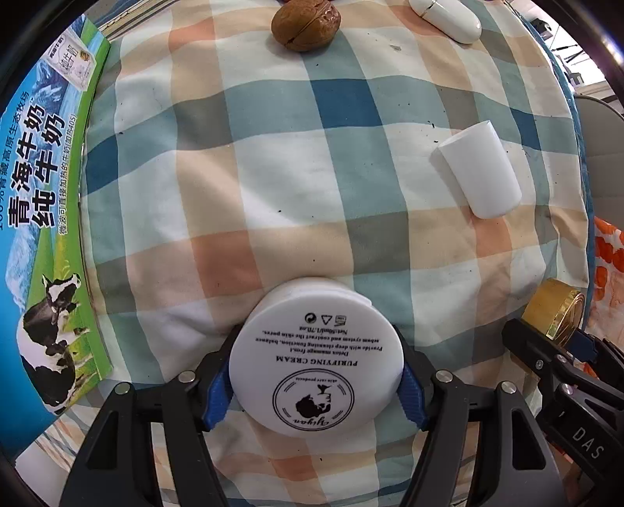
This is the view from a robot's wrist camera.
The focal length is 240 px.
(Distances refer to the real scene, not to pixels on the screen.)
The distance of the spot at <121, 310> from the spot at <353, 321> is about 14.8 centimetres.
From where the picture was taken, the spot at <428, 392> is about 6.5 centimetres away.
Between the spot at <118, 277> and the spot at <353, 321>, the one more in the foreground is the spot at <353, 321>.
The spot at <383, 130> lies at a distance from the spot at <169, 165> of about 12.3 centimetres.
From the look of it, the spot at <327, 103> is 11.0 centimetres from the camera.
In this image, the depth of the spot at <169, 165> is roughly 10.4 centimetres.
